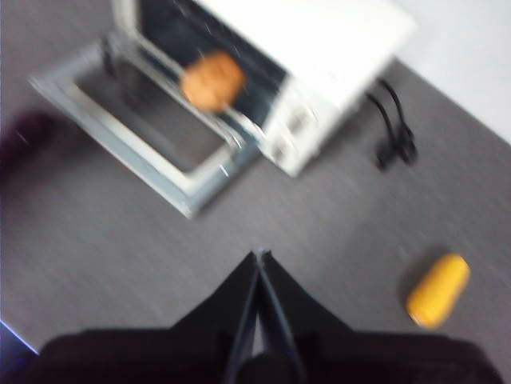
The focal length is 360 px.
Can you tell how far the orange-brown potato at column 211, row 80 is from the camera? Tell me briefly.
The z-distance from the camera to the orange-brown potato at column 211, row 80 is 454 mm.
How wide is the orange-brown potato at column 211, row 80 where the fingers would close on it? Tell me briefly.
Edge to edge, the orange-brown potato at column 211, row 80 spans 78 mm.
